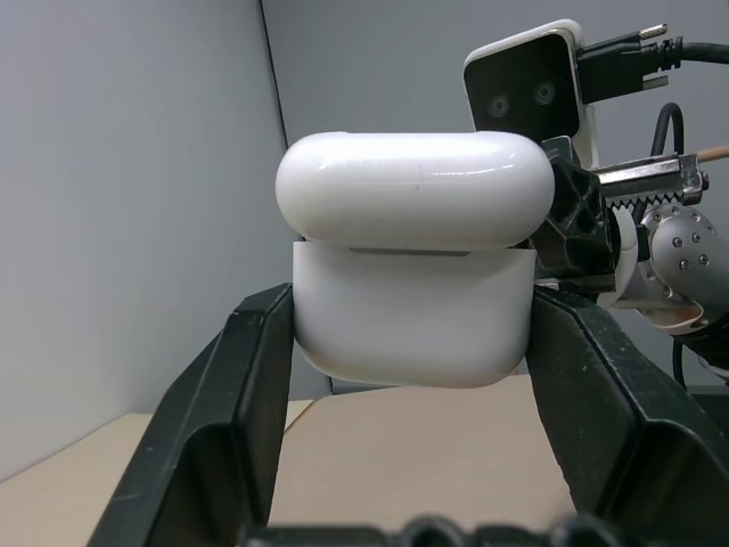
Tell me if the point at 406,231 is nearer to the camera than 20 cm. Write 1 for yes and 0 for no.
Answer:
1
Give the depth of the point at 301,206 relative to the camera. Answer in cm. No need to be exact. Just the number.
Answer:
8
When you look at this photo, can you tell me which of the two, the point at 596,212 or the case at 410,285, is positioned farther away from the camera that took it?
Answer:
point at 596,212
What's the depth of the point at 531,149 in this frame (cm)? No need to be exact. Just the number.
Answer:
8
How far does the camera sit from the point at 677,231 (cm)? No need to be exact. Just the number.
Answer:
23
